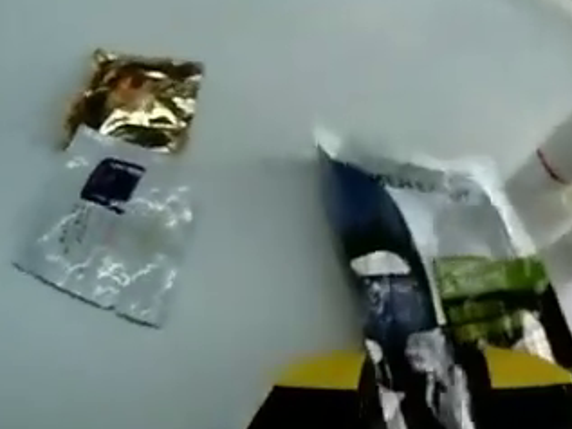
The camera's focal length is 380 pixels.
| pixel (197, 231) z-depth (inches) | 5.5 |
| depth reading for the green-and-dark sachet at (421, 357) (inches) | 4.8 |
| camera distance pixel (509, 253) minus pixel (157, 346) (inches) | 1.7 |
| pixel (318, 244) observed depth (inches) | 5.8 |
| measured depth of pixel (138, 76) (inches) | 6.8 |
